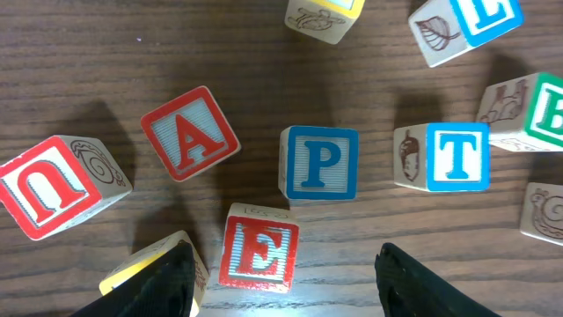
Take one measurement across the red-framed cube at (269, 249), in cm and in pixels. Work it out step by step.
Real size ≈ 3.0 cm
Edges: (223, 243), (295, 253)
Size in the image = sqrt((295 - 223)^2 + (253 - 243)^2) = 73 px
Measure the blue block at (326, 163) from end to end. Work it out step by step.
Real size ≈ 3.2 cm
Edges: (281, 162), (357, 164)
Size in the image = sqrt((357 - 281)^2 + (164 - 162)^2) = 76 px
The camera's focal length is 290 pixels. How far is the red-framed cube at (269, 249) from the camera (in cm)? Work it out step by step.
Depth = focal length * real size / size in the image = 290 * 3.0 / 73 = 11.9 cm
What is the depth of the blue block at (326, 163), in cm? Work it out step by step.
Depth = focal length * real size / size in the image = 290 * 3.2 / 76 = 12.2 cm
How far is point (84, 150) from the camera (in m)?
0.115
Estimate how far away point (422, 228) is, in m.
0.156
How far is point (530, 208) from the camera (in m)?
0.159
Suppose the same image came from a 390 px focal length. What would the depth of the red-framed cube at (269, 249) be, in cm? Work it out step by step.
Depth = focal length * real size / size in the image = 390 * 3.0 / 73 = 16.0 cm
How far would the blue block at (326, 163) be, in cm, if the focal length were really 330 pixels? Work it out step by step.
Depth = focal length * real size / size in the image = 330 * 3.2 / 76 = 13.9 cm
